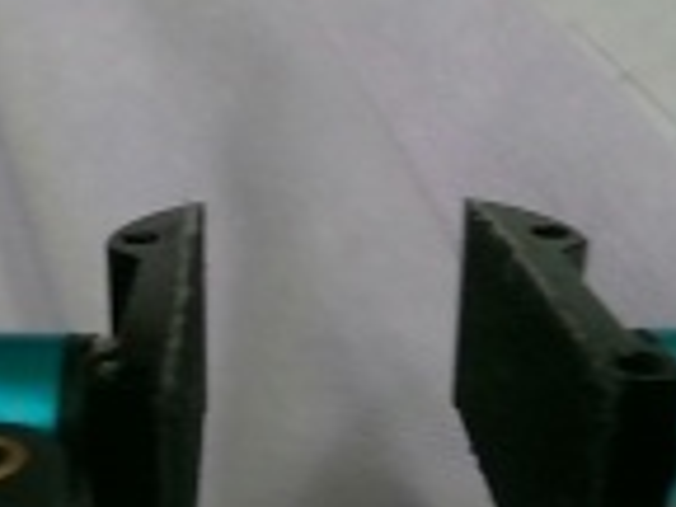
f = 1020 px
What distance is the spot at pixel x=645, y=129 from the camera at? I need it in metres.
0.211 metres
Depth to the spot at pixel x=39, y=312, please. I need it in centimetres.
20.5 centimetres
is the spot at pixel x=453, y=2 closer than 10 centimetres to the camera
no
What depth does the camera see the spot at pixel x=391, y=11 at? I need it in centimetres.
23.8 centimetres
